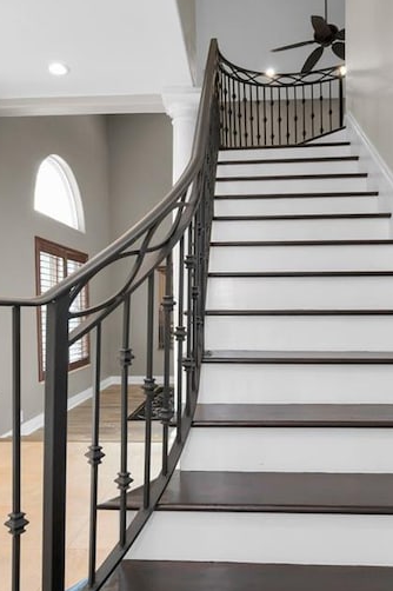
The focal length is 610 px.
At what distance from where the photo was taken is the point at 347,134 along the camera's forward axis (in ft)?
15.8

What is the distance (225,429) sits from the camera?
2.03 metres

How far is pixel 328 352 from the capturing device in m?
2.55

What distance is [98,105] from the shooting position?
16.6ft

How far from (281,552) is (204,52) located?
730cm

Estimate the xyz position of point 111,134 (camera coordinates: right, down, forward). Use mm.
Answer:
(-1376, -2603, 9974)

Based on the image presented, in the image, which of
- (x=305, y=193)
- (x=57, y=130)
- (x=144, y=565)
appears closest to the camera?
(x=144, y=565)

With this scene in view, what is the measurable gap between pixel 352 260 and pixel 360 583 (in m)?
1.79

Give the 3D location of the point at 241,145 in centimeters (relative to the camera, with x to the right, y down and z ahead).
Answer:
(61, -202, 825)

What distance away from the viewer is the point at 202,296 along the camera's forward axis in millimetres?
2486

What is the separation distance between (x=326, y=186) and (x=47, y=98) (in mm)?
2421

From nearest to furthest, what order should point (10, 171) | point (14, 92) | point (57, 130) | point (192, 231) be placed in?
point (192, 231) → point (14, 92) → point (10, 171) → point (57, 130)

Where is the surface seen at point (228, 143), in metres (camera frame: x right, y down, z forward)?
(0.42, -1.95, 7.86)

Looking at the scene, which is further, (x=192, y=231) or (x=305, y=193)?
(x=305, y=193)

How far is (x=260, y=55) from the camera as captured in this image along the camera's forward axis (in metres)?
7.77

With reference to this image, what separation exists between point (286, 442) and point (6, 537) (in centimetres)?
184

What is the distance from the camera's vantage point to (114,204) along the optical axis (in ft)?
32.9

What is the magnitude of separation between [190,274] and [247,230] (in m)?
1.32

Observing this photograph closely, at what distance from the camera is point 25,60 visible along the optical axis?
13.9 ft

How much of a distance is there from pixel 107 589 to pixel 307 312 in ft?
4.55

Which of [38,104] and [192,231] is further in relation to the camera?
[38,104]

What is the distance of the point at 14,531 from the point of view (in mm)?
1401

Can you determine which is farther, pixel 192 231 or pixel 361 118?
pixel 361 118
